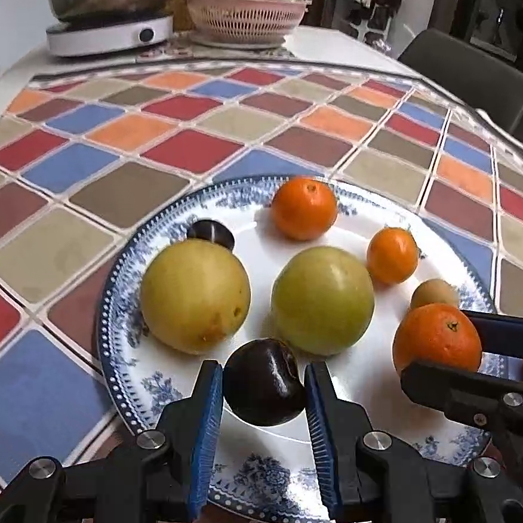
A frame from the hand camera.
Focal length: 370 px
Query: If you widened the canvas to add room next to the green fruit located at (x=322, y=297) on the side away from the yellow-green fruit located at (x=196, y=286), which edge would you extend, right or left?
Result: right
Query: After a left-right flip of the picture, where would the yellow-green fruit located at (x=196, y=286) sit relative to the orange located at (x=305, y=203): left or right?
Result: right
